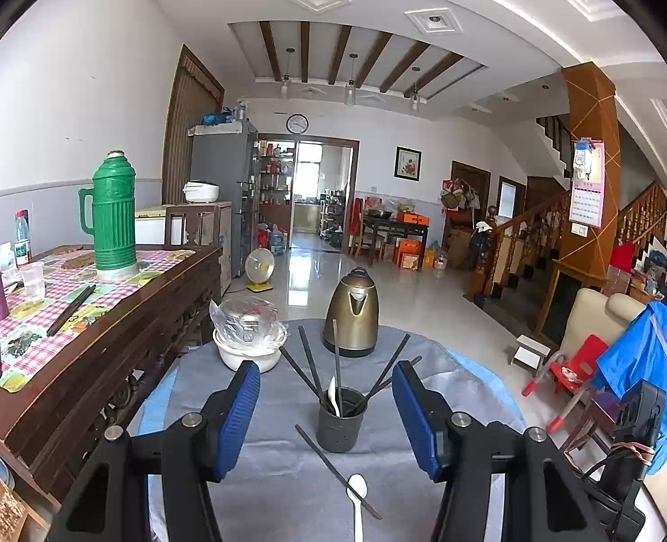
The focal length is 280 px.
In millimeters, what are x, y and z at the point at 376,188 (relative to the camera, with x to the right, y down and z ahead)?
(739, -1423, 4598)

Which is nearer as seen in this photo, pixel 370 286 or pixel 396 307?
pixel 370 286

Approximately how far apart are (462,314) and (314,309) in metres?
1.559

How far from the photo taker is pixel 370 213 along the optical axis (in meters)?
4.355

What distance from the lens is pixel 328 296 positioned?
2.797 m

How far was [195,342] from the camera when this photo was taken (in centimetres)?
77.9

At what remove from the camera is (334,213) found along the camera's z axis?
492.0 centimetres

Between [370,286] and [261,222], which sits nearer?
[370,286]

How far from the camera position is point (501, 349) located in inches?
78.22

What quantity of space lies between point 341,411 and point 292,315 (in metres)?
1.897

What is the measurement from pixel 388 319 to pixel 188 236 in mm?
1747

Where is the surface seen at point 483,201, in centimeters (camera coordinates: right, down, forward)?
(297.7, -142.5, 481.7)

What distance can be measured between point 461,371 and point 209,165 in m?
2.909

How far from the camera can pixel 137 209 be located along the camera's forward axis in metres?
1.728

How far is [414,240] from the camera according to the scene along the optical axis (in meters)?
4.332

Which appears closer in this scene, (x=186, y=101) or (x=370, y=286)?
(x=370, y=286)

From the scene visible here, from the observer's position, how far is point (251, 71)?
289.2 centimetres

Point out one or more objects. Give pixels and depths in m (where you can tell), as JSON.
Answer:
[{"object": "bronze kettle", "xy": [354, 313], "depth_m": 0.697}, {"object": "green flask", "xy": [112, 211], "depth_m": 0.494}, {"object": "red-and-white checked cloth", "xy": [44, 301]}, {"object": "dark chopstick", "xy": [335, 471], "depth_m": 0.361}, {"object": "grey cloth", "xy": [279, 504], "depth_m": 0.290}, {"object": "dark grey cup", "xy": [341, 421], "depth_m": 0.385}]
